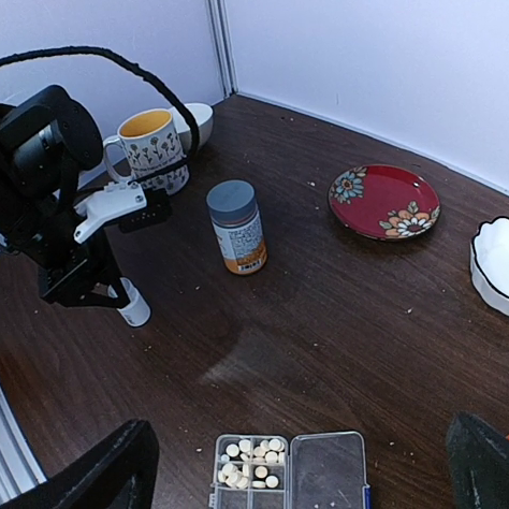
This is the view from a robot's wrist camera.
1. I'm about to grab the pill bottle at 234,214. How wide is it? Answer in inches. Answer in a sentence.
The pill bottle at 234,214 is roughly 2.0 inches across.
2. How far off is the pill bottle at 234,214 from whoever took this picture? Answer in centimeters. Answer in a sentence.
The pill bottle at 234,214 is at a depth of 36.5 centimeters.
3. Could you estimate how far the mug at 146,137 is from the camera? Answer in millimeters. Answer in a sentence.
From the lens, the mug at 146,137 is about 465 millimeters away.
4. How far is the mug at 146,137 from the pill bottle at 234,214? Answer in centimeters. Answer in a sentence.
Measured point to point, the mug at 146,137 and the pill bottle at 234,214 are 21.4 centimeters apart.
